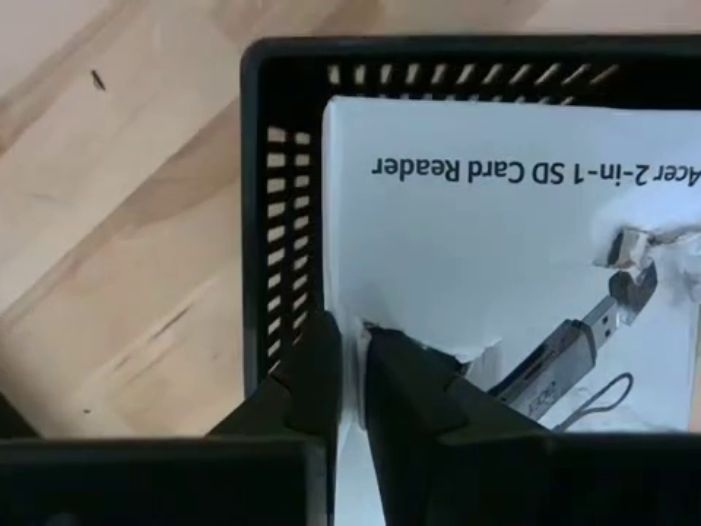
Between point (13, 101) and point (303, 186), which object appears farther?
point (13, 101)

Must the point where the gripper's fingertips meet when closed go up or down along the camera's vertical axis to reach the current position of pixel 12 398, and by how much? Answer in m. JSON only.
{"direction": "down", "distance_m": 0.039}

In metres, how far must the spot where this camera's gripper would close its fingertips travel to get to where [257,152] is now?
0.051

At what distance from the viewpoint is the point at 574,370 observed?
105 mm

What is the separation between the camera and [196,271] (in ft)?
0.587

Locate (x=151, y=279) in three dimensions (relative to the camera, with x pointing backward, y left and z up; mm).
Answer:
(-180, 78, -7)

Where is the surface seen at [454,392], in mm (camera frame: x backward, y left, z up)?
(-71, -15, -19)

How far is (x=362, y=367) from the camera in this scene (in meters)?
0.095

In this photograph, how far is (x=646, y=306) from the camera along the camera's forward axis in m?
0.104

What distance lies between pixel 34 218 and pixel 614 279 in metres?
0.194

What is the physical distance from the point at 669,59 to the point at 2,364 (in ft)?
0.809

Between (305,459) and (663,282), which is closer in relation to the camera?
(305,459)

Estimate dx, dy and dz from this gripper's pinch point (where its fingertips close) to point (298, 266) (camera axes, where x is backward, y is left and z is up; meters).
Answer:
(-0.038, 0.018, 0.018)

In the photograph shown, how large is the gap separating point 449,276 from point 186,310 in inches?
4.66

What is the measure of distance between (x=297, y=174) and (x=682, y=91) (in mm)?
96

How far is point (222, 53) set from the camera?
0.163m

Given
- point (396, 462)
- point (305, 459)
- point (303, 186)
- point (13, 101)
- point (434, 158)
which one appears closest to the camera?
point (305, 459)

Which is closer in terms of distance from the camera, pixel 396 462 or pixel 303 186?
pixel 396 462

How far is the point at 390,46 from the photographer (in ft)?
0.341

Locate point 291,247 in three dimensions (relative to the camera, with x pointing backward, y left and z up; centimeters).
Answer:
(-14.2, 1.8, 0.5)

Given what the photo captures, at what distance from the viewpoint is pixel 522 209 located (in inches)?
3.94

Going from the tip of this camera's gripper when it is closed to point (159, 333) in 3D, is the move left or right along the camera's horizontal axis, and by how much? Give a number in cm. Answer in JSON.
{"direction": "left", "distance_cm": 7.8}

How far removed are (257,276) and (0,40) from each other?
0.466ft

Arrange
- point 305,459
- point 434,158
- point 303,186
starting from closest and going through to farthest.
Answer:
point 305,459 → point 434,158 → point 303,186

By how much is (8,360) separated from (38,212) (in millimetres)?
66

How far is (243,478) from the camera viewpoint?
0.115 feet

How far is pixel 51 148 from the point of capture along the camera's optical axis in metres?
0.171
